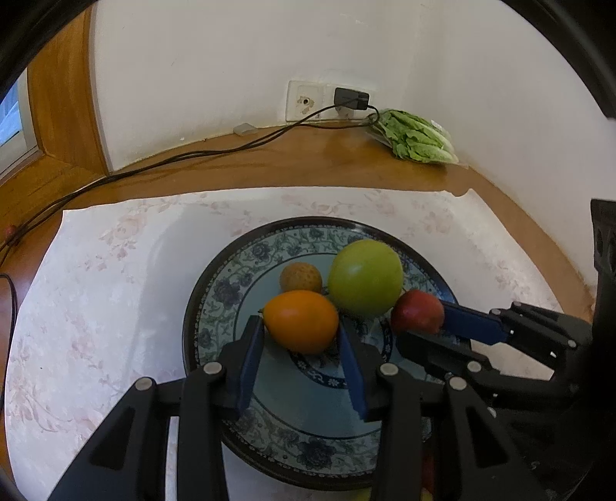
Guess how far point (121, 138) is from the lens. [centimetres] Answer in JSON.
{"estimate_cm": 23.4}
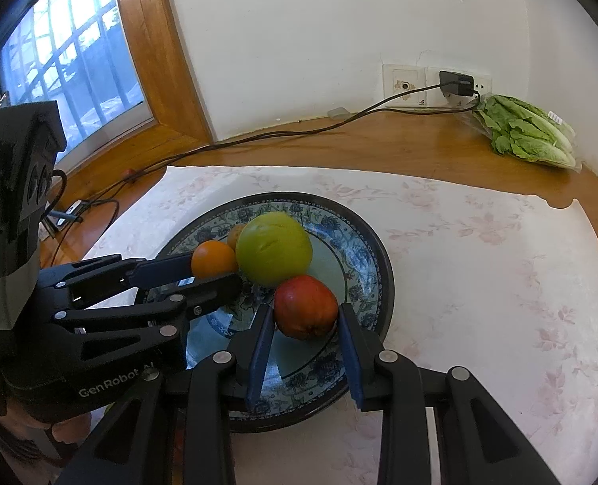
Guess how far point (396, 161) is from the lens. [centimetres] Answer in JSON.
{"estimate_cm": 25.7}
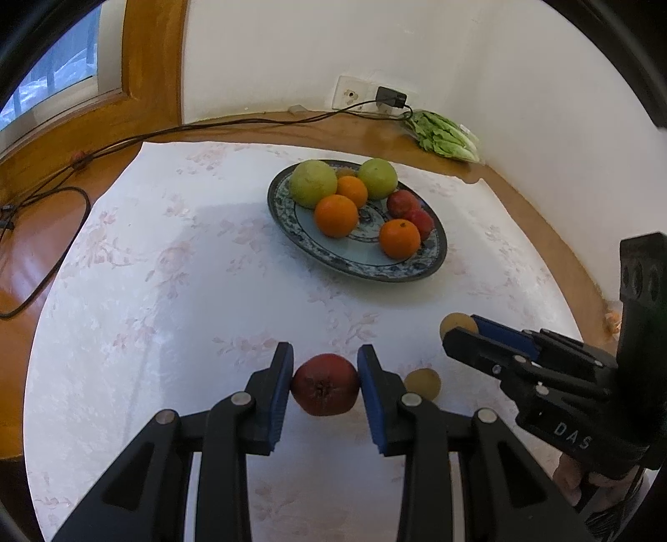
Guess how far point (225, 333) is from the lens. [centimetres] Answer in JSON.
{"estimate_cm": 14.8}
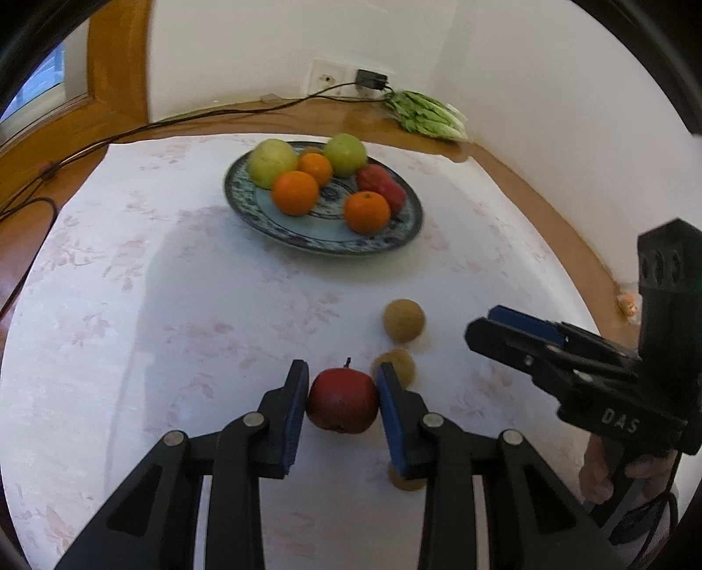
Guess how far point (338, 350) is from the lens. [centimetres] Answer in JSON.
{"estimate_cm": 15.1}
